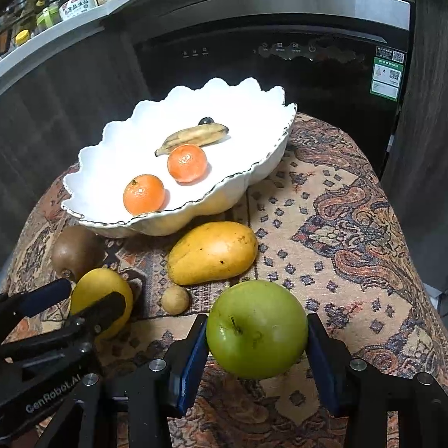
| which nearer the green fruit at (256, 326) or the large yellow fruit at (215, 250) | green fruit |
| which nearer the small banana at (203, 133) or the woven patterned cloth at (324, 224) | woven patterned cloth |
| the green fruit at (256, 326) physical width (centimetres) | 4 |
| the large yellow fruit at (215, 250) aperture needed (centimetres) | 5 |
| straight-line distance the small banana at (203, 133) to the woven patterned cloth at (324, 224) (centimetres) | 19 |
